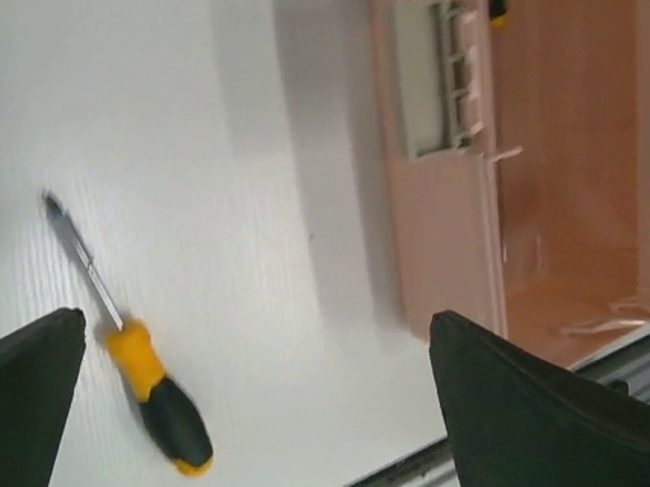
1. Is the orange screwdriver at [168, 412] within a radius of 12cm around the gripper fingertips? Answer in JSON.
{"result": false}
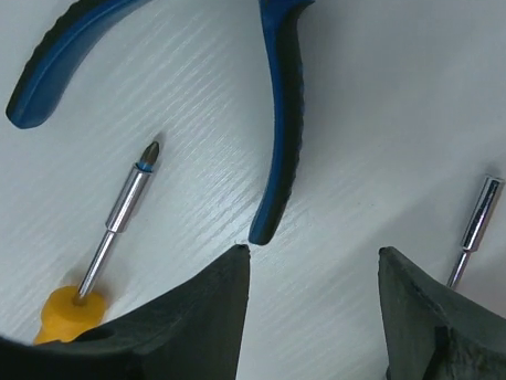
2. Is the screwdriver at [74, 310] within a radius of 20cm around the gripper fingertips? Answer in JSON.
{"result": true}
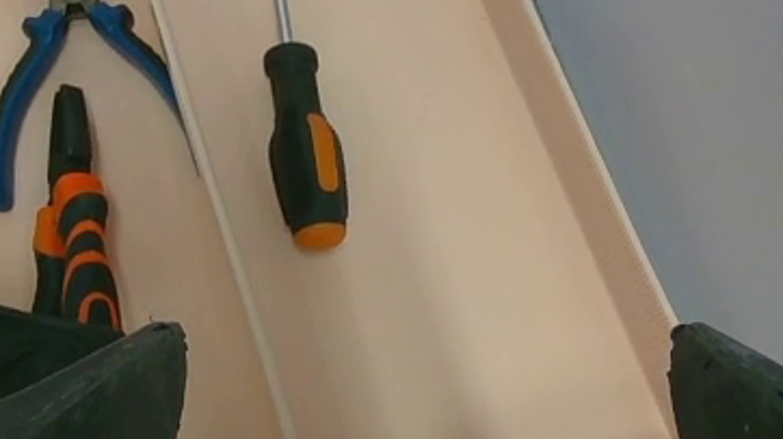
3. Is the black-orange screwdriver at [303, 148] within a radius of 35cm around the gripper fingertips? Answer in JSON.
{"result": true}
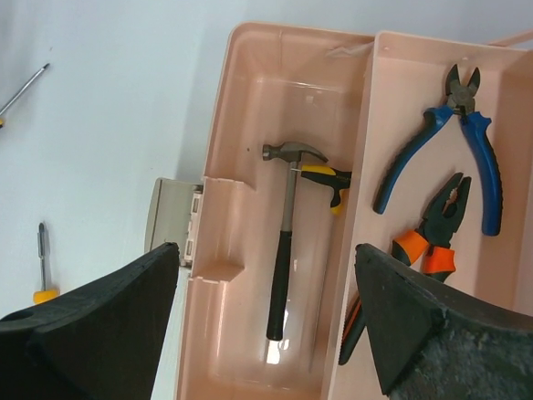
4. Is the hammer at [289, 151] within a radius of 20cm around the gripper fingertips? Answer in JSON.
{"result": false}
